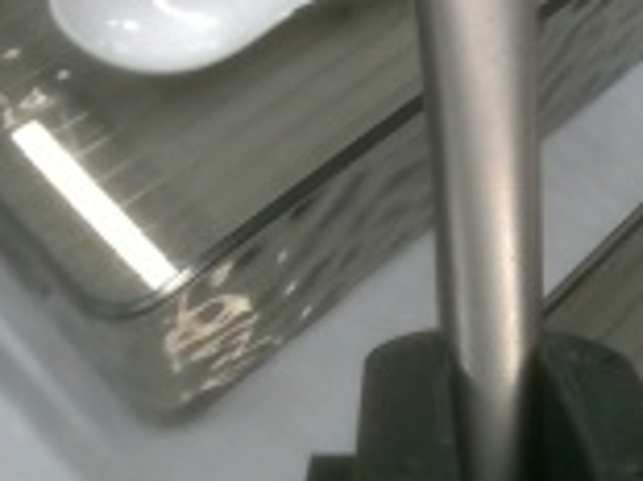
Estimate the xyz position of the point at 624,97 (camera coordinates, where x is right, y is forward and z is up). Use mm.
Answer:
(98, 288, 46)

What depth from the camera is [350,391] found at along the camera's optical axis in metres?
0.239

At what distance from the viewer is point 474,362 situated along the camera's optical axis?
0.279 feet

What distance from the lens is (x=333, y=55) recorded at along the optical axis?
0.288m

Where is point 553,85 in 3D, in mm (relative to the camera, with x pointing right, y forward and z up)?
(64, 246, 42)

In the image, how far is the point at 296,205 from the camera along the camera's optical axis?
17.8cm

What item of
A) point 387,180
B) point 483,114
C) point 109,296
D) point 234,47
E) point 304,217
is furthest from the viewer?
point 234,47

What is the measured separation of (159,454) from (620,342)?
5.09 inches

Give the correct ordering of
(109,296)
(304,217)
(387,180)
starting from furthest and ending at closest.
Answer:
(109,296) → (387,180) → (304,217)

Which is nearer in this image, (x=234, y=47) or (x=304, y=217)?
(x=304, y=217)

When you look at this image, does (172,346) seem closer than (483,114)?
No

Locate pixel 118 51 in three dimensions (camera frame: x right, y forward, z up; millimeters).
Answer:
(-54, 259, 50)

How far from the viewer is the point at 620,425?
7.7 centimetres

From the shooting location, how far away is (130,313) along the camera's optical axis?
164mm

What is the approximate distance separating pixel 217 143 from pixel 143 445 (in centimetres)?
9.1

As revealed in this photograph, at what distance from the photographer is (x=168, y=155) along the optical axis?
268 millimetres

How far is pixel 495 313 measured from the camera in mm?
85

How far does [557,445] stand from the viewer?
0.082 metres

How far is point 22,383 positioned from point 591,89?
183mm

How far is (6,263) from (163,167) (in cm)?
5.0

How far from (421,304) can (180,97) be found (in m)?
0.095

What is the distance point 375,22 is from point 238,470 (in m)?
0.149

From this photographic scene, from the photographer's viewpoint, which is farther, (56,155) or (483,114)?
(56,155)
